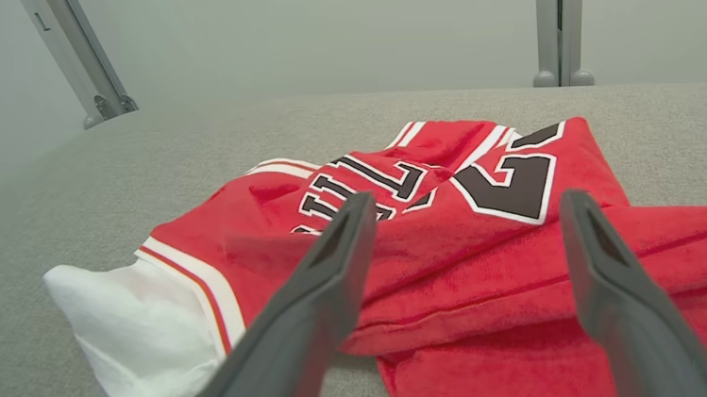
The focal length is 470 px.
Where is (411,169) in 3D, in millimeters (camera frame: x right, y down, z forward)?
(35, -18, 286)

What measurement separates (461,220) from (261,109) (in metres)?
0.414

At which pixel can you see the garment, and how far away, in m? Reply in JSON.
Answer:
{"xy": [451, 255], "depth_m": 0.212}

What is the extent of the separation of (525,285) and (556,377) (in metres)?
0.040

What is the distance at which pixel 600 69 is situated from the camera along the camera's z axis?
752 mm

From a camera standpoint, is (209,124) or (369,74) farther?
(369,74)

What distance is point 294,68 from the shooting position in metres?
1.007

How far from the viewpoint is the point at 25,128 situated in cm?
100.2

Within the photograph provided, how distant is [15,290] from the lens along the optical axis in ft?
1.295

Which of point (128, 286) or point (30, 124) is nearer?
point (128, 286)

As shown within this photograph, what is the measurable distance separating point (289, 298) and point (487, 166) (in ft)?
0.548

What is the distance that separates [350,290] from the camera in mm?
88

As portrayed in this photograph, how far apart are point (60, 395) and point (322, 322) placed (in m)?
0.291

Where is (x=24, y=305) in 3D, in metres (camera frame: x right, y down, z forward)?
(-0.230, 0.075, 0.379)

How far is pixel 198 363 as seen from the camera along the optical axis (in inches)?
10.59

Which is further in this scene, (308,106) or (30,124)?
(30,124)

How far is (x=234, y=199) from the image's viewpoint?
0.311 metres

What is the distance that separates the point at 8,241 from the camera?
0.459 metres
